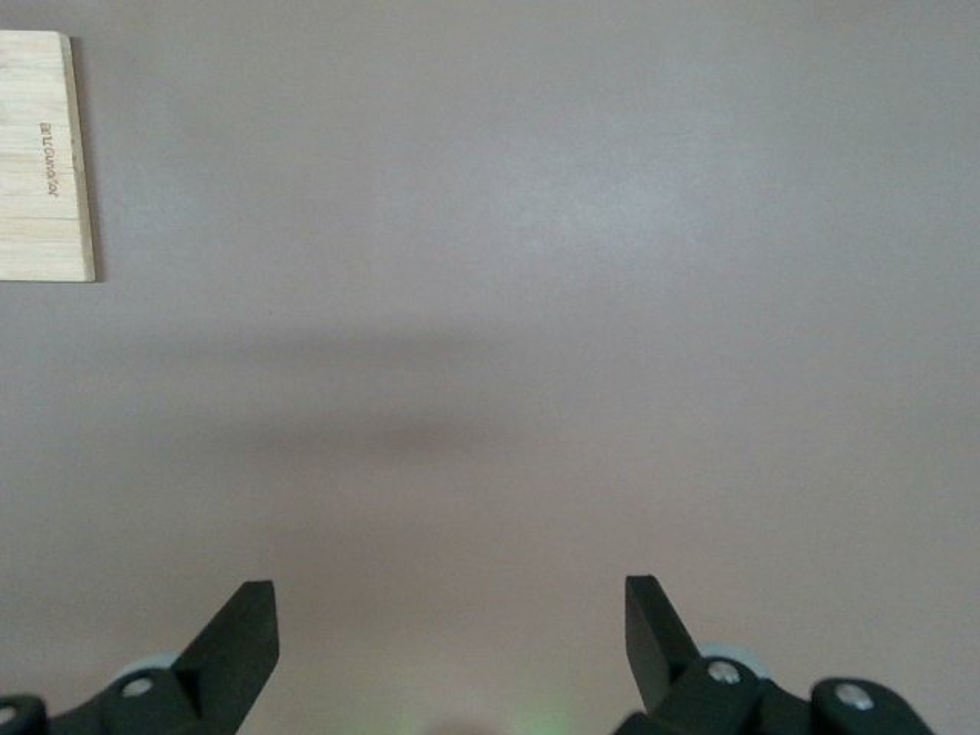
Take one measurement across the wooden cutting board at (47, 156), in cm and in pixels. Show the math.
Real size ≈ 23.7 cm
Opposite edges: (47, 32), (47, 280)
Size in pixels = 280 - 32 = 248 px
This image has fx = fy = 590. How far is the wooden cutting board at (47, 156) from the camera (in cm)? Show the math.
Distance = focal length * real size / size in pixels = 590 * 23.7 / 248 = 56.4 cm
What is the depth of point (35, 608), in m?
0.690
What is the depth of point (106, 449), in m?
0.654
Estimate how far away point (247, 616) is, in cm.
14.1
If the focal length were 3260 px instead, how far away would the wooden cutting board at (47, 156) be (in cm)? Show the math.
Distance = focal length * real size / size in pixels = 3260 * 23.7 / 248 = 311.5 cm
